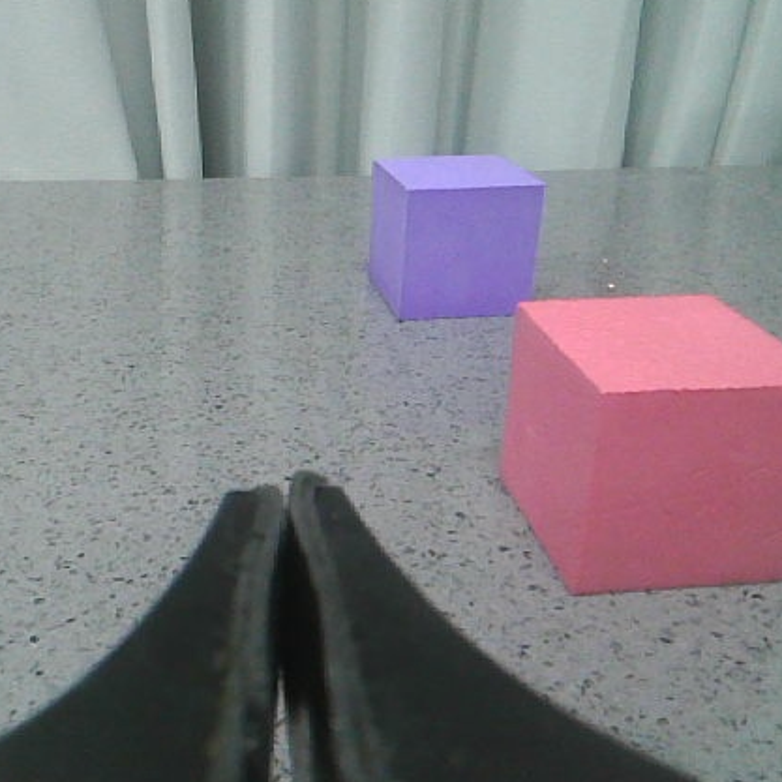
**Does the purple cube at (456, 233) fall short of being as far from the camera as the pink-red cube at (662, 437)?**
no

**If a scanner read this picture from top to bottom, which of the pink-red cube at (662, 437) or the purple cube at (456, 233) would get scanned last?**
the pink-red cube

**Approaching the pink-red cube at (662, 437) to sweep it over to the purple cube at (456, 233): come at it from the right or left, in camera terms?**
right

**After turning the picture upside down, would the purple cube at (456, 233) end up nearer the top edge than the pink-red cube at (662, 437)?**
no

